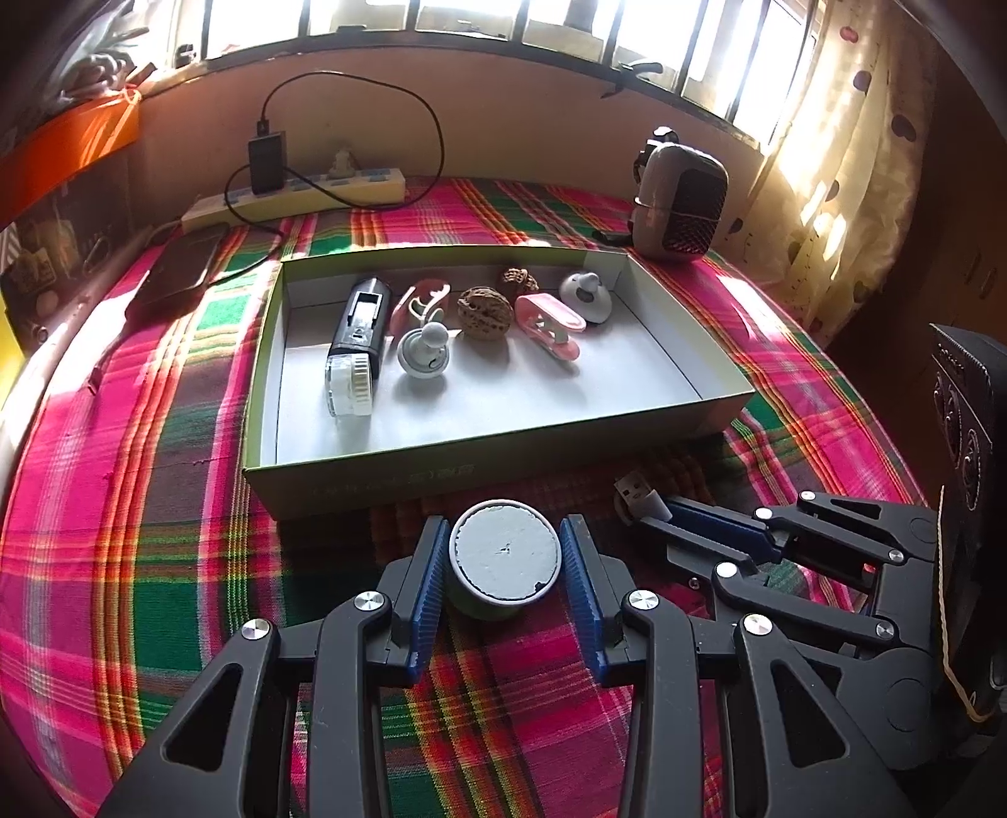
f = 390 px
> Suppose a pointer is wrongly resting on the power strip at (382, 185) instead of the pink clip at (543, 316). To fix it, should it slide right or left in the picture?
right
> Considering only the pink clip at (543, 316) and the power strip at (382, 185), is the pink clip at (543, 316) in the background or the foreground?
the foreground
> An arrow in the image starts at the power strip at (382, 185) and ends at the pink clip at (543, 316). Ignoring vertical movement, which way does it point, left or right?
right
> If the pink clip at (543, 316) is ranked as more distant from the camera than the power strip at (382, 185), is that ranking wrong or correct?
wrong
